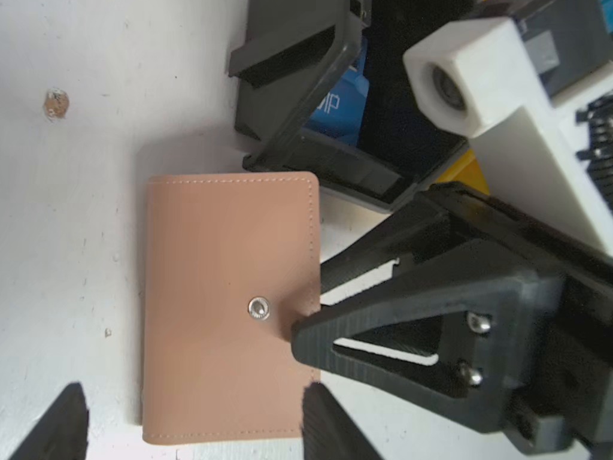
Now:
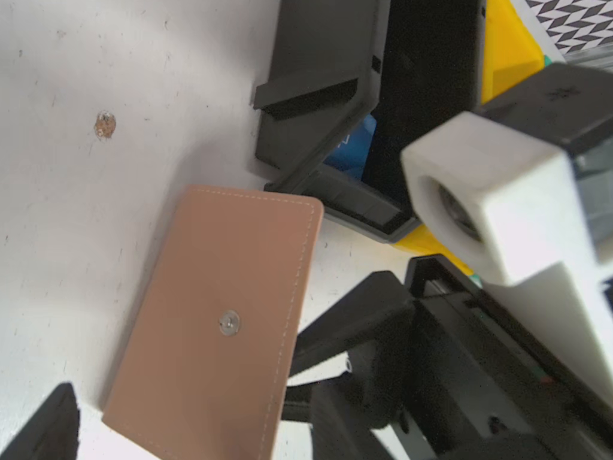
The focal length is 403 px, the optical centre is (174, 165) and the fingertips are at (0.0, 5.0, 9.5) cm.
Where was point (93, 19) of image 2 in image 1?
out of view
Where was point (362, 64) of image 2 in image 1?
[340, 8]
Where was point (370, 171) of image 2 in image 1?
[365, 138]
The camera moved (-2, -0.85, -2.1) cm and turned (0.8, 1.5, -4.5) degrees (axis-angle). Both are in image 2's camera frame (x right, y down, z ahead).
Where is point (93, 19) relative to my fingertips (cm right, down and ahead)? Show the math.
Same point in image 1: out of view, so can't triangulate
Estimated depth ≈ 19.3 cm
Right of the camera ≈ -3.9 cm
Down from the camera ≈ -6.6 cm
Offset = (right, down, depth) - fingertips = (-3.9, -6.6, 19.3) - (0.0, 5.0, 9.5) = (-3.9, -11.6, 9.8) cm
Would closing now pinch that exact spot? no
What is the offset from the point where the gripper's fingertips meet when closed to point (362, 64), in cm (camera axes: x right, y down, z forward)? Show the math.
Same point in image 1: (340, 8)
Lens distortion: small
Without the rotation = (340, 8) rotated by (-0.8, -1.5, 4.5) degrees = (338, 29)
Parallax in y = 29 - 64 = -35 px
Pixels from centre = 29 - 165 = -136 px
Depth = (focal length * move down - pixels from centre * move ahead) / parallax = (403 * (-0.85) - (-136) * (-2.1)) / (-35) = (-342.55 - 285.6) / (-35) = -628.15 / (-35) = 17.9 cm
Right of the camera ≈ 8.3 cm
Down from the camera ≈ -4.3 cm
Offset = (right, down, depth) - fingertips = (8.3, -4.3, 17.9) - (0.0, 5.0, 9.5) = (8.3, -9.3, 8.4) cm
Would closing now pinch that exact spot? no
